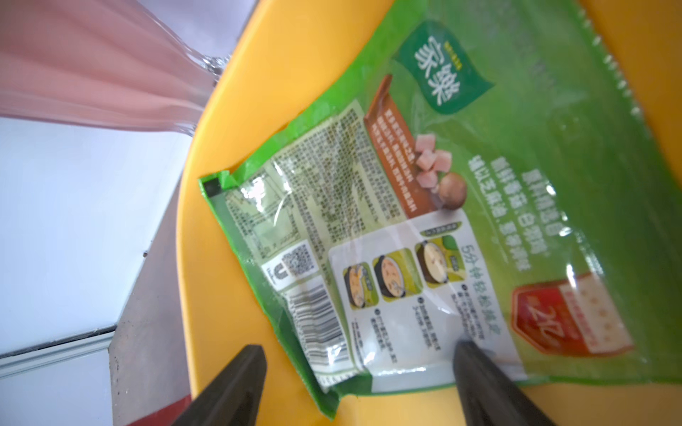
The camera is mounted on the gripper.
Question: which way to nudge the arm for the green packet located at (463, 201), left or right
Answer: The answer is right.

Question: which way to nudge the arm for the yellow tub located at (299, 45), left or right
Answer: The answer is left.

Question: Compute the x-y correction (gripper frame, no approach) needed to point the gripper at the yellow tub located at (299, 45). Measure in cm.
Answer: The in-plane displacement from the gripper axis to the yellow tub located at (299, 45) amounts to 2.0 cm left and 10.1 cm up.

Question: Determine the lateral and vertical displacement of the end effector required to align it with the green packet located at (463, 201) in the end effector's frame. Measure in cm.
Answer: Move the gripper 3.9 cm right and 5.4 cm up.

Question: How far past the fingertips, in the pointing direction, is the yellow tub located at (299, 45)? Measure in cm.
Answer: That'd be 4.3 cm.

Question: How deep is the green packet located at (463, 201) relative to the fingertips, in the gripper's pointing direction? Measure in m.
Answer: 0.015 m along the approach axis.

